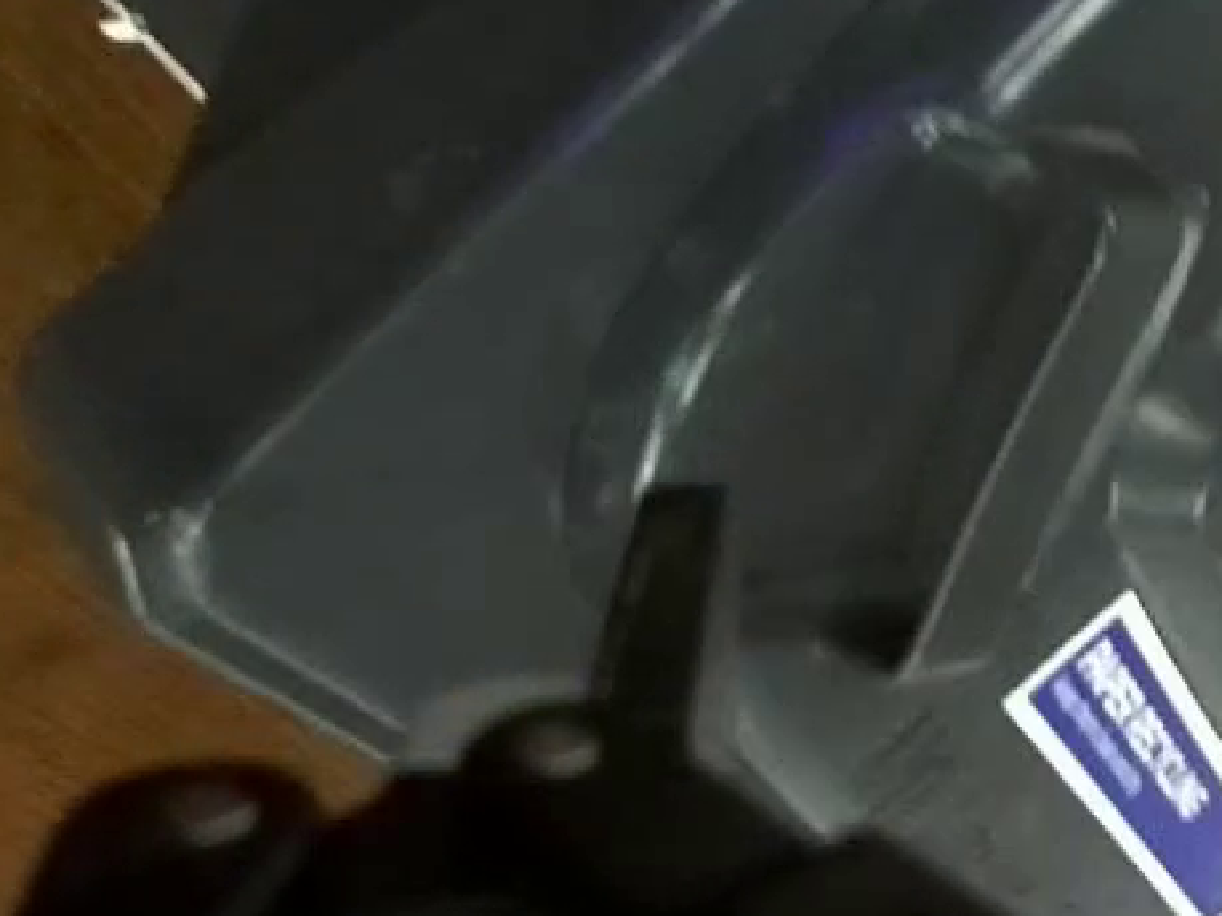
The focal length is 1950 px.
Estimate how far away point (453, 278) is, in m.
0.289
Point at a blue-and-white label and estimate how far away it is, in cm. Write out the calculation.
Location: (1148, 768)
Endpoints: (1099, 822), (1213, 731)
Size in pixels = sqrt((1213 - 1099)^2 + (822 - 731)^2) = 146 px
Real size ≈ 3.4 cm
Depth = focal length * real size / size in pixels = 1950 * 3.4 / 146 = 45.4 cm
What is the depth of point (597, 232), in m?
0.299
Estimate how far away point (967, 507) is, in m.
0.322
